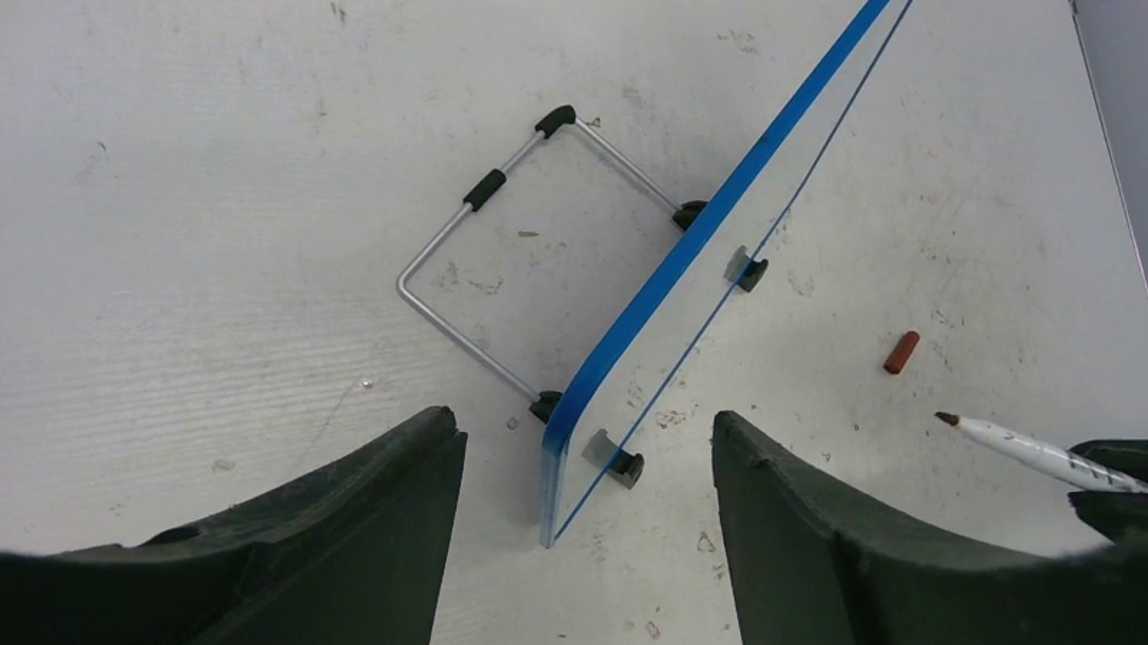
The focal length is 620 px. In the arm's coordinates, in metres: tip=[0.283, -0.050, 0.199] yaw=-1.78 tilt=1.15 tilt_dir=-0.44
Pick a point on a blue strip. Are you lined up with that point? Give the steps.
Blue strip: at (604, 356)
Spot straight below the gripper: (429, 453)
Offset right in the image: about -0.002 m
Offset up in the image: about 0.013 m
Image right, in the arm's axes = (cos(yaw), sin(yaw)) = (cos(-1.78), sin(-1.78)) = (-0.208, -0.978)
Image up, in the arm's axes = (-sin(yaw), cos(yaw)) = (0.978, -0.208)
Move = offset right * image right + offset up * image up = -0.002 * (-0.208, -0.978) + 0.013 * (0.978, -0.208) = (0.013, -0.001) m
Target = tip + move = (0.283, -0.050) + (0.013, -0.001) = (0.296, -0.051) m
Distance to move = sqrt(0.013^2 + (-0.001)^2) = 0.013 m
Lined up (within 0.02 m)? 0.013 < 0.02, so yes
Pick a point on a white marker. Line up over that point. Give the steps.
White marker: at (1029, 451)
Spot straight below the gripper: (429, 453)
Offset right in the image: about 0.152 m
Offset up in the image: about -0.004 m
Image right, in the arm's axes = (cos(yaw), sin(yaw)) = (cos(-1.78), sin(-1.78)) = (-0.208, -0.978)
Image up, in the arm's axes = (-sin(yaw), cos(yaw)) = (0.978, -0.208)
Move = offset right * image right + offset up * image up = 0.152 * (-0.208, -0.978) + (-0.004) * (0.978, -0.208) = (-0.036, -0.148) m
Target = tip + move = (0.283, -0.050) + (-0.036, -0.148) = (0.247, -0.198) m
Distance to move = sqrt((-0.036)^2 + (-0.148)^2) = 0.152 m
Lined up already (within 0.02 m)? 0.152 >= 0.02, so no
